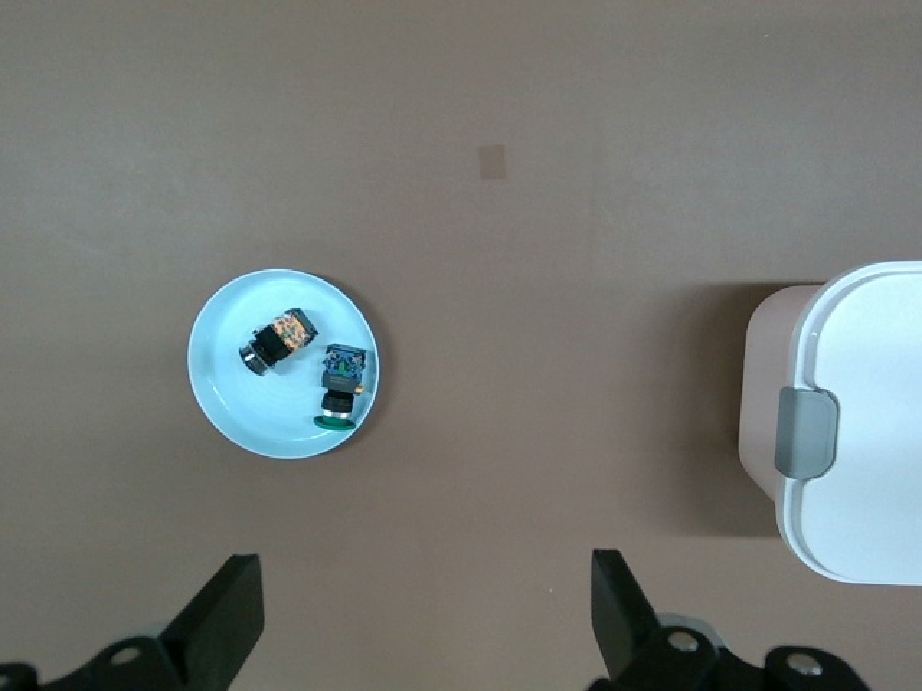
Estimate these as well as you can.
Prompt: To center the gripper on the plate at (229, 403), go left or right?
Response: Left

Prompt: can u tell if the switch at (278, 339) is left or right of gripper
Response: Left

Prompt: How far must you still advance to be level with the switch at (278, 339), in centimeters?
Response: Approximately 35.8 centimeters

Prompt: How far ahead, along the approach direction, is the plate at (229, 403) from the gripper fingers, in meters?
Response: Approximately 0.387 meters

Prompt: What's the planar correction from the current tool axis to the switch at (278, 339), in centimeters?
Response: 16.4 centimeters left, 4.3 centimeters up

